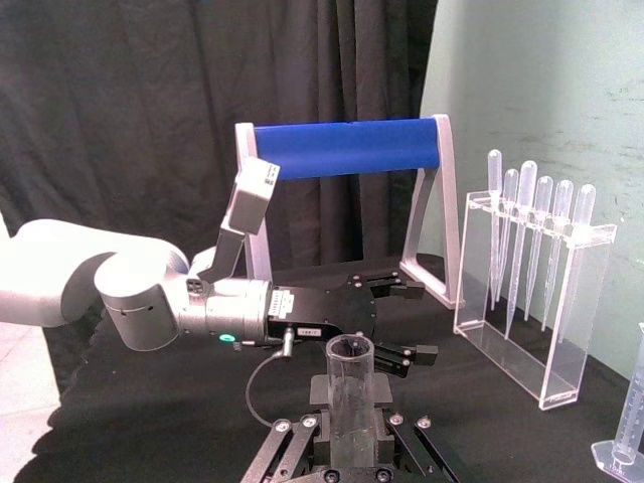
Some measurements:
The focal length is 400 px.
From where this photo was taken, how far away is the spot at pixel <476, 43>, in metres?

About 1.047 metres

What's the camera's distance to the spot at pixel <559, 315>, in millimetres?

About 365 millimetres

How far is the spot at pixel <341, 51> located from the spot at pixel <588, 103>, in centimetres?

About 52.7 centimetres

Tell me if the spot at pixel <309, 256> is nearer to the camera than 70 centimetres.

Nope

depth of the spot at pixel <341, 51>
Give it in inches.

About 36.3 inches

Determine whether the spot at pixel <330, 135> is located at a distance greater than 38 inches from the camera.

Nope

